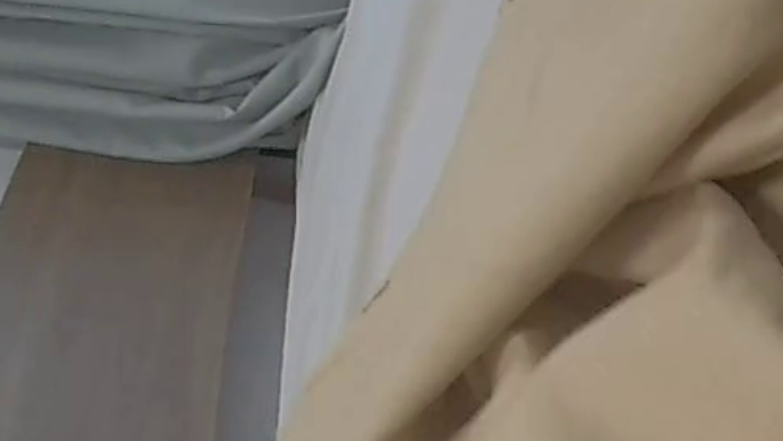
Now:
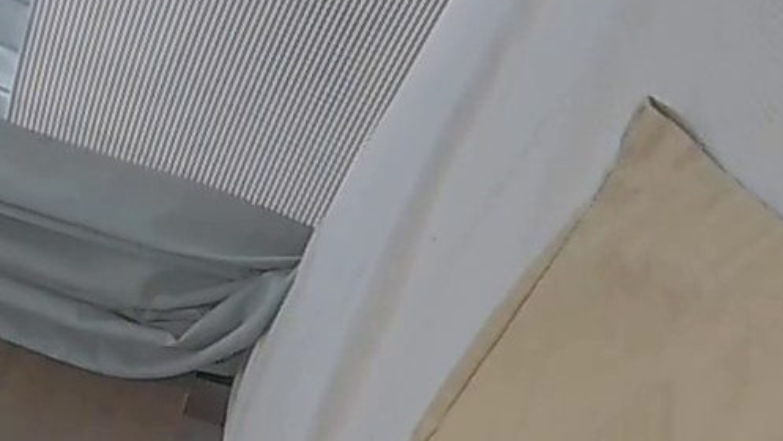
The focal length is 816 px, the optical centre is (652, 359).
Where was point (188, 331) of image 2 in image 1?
[244, 101]
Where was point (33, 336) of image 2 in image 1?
[89, 137]
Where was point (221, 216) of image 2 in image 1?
out of view
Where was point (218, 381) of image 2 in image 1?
[281, 154]
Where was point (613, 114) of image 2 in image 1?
out of view
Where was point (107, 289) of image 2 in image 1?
[156, 73]
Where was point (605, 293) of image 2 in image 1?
out of view
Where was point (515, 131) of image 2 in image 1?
out of view
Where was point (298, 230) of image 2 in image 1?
out of view
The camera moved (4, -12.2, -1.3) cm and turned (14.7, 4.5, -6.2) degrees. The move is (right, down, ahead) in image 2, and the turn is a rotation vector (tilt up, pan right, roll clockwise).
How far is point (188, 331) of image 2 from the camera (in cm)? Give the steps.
Same point in image 1: (244, 101)
Lens distortion: too large to triangulate
Depth by eye ≈ 116.7 cm
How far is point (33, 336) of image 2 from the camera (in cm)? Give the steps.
Same point in image 1: (89, 137)
Lens distortion: too large to triangulate
Depth by eye ≈ 108.2 cm
